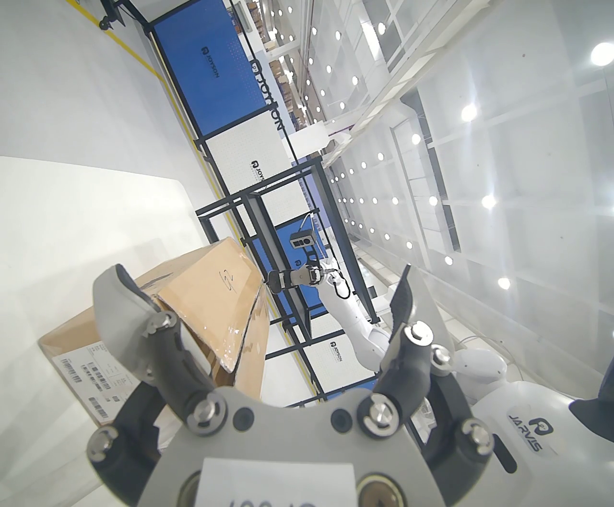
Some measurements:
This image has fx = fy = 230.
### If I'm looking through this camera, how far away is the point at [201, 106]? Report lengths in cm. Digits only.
278.2

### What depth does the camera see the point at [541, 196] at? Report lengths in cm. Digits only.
327.7

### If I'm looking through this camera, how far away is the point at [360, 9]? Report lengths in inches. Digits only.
148.2

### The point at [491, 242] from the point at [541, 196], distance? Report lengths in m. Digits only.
1.170

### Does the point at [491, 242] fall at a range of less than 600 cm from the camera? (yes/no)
yes

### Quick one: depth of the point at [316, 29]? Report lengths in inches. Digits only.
175.7

